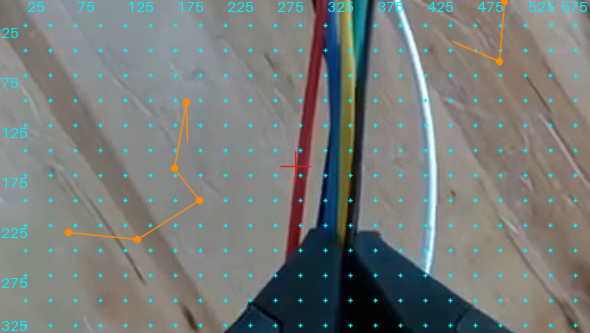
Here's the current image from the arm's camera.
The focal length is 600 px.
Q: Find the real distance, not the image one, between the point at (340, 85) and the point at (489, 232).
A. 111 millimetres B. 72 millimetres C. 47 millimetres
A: B
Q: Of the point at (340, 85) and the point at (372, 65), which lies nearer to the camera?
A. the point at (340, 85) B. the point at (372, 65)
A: A
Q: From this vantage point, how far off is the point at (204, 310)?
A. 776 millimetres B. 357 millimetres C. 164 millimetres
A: C
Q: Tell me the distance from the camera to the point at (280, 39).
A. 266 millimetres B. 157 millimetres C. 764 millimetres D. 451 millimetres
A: B
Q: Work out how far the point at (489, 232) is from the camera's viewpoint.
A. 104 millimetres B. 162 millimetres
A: B
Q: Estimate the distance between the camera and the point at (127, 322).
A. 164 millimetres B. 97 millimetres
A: A
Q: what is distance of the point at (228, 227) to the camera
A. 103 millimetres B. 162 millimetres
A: B
